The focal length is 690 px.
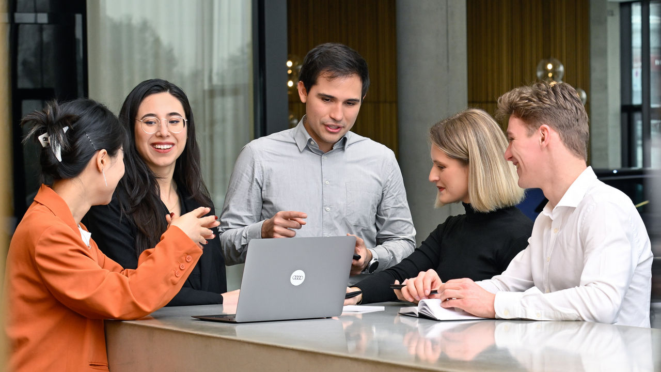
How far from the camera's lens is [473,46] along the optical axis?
1246 centimetres

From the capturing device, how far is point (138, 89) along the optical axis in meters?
2.58

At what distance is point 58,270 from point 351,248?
772mm

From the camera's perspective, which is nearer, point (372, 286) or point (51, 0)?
point (372, 286)

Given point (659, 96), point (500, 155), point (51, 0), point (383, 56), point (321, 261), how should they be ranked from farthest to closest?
point (383, 56)
point (51, 0)
point (500, 155)
point (321, 261)
point (659, 96)

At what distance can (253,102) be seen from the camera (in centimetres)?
409

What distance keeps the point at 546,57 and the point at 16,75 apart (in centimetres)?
1142

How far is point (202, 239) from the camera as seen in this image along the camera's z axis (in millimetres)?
1957

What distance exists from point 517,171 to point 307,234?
1180 millimetres

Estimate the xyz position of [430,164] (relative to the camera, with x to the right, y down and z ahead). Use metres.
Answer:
(1.07, -0.23, 7.39)

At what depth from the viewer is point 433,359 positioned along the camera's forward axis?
4.20ft

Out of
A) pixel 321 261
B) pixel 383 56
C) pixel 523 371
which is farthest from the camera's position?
pixel 383 56

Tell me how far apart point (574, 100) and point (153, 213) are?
142cm

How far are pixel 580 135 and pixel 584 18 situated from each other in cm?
1236

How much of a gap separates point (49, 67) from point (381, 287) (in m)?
2.06

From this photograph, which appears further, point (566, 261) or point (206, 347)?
point (566, 261)

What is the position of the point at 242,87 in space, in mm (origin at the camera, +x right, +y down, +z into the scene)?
(-523, -587, 4082)

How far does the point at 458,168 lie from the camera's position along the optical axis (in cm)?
249

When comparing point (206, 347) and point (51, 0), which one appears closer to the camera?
point (206, 347)

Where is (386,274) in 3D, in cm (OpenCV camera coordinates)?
(21, 33, 258)

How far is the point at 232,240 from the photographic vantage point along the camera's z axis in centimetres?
289

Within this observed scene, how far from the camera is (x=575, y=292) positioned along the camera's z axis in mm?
1798

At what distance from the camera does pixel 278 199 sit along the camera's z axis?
3041 millimetres
